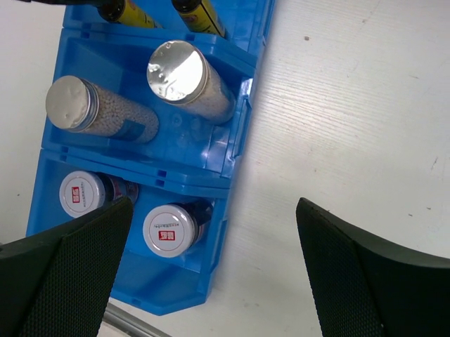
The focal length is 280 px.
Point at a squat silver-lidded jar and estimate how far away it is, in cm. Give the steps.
Location: (181, 77)
Endpoints: (173, 104), (210, 66)
Size in the image = √((210 − 173)² + (104 − 66)²) = 53 px
True size ≈ 5.2 cm
Depth = focal length × true size ÷ size in the image = 280 × 5.2 ÷ 53 = 27.5 cm
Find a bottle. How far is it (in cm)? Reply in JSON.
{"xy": [199, 15], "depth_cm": 31.4}
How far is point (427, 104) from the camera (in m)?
0.336
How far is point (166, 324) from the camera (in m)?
0.426
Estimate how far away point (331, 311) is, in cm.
10.1
